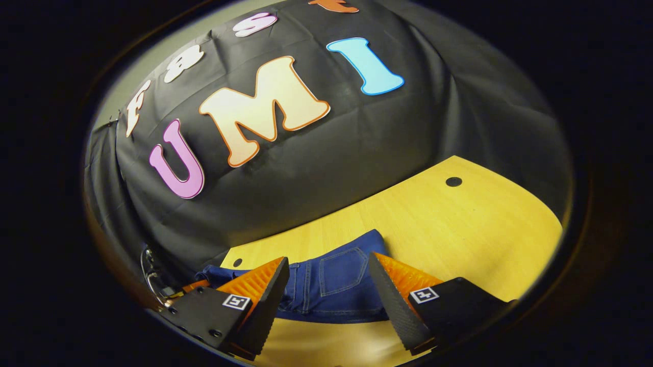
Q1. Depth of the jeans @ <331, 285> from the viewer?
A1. 0.319 meters

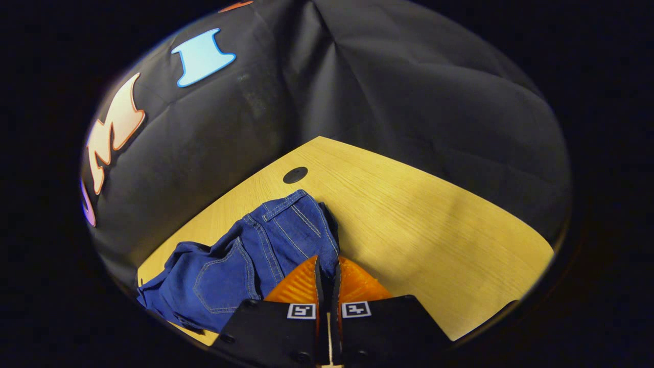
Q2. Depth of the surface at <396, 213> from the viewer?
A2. 0.176 meters

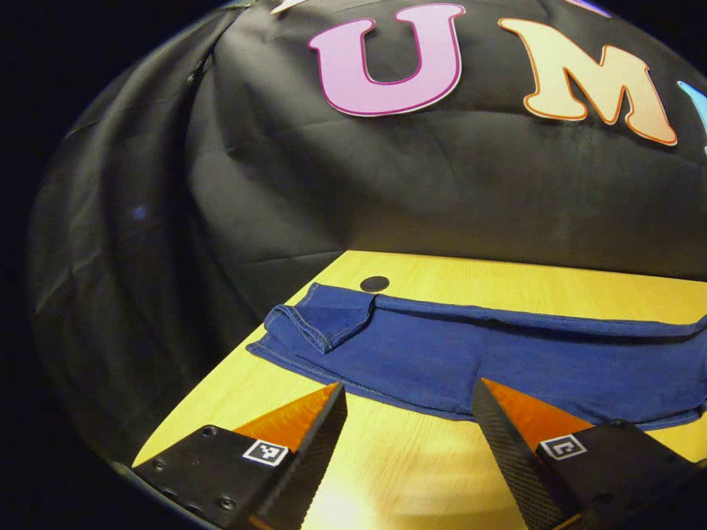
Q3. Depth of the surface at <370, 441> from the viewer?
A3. 0.188 meters

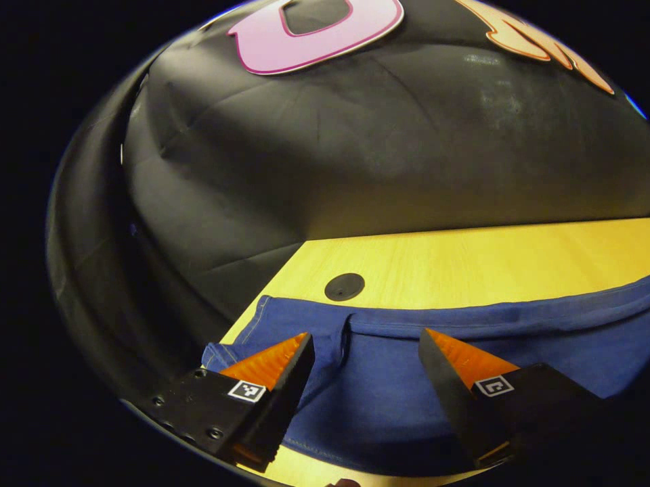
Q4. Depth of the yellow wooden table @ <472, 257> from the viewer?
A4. 0.237 meters

